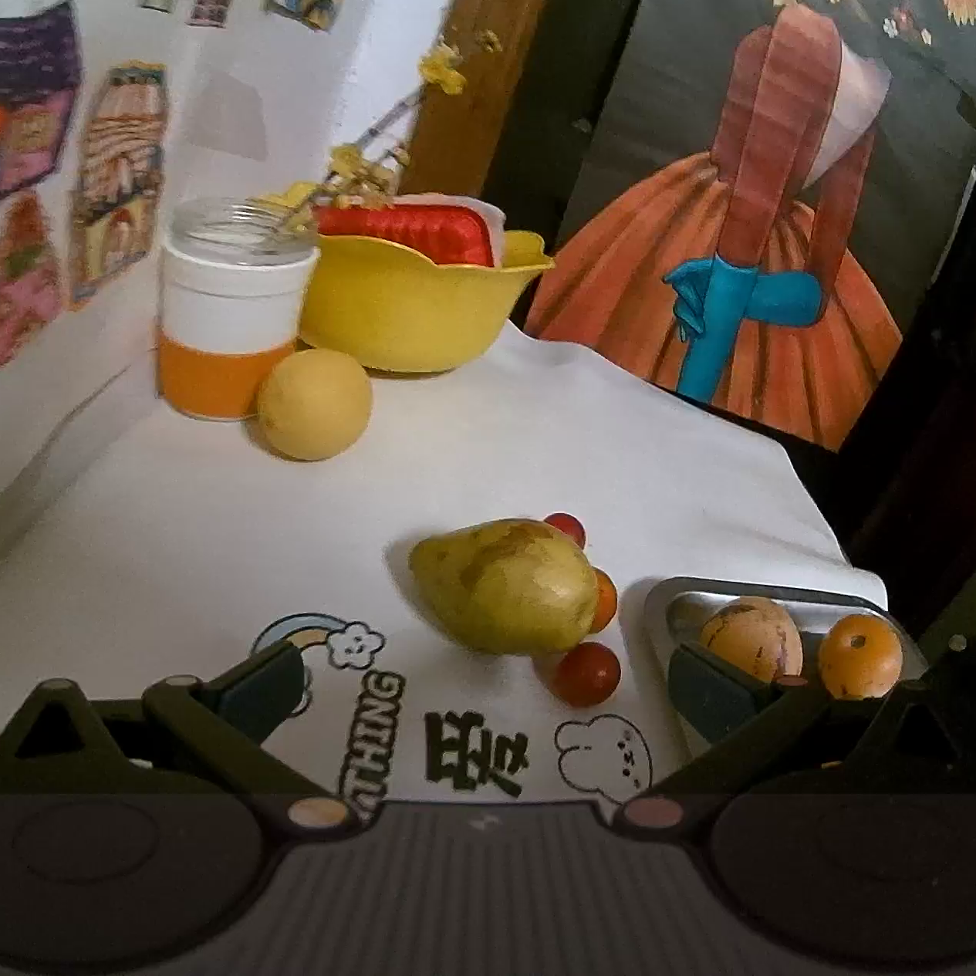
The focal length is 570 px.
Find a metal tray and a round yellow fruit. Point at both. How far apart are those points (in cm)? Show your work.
Metal tray: at (680, 605), depth ≈ 26.5 cm
Round yellow fruit: at (315, 403), depth ≈ 25.9 cm
Gap across the image ≈ 20.0 cm
Depth gap = 26.5 - 25.9 = 0.6 cm
Distance = √(gap across the image² + depth gap²) = √(20.0² + 0.6²) = 20.0 cm
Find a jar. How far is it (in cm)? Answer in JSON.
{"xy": [234, 281], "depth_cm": 23.4}
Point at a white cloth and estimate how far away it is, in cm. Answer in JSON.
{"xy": [191, 538], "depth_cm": 21.8}
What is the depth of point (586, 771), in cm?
18.9
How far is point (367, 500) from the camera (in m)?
0.27
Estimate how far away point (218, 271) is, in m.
0.23
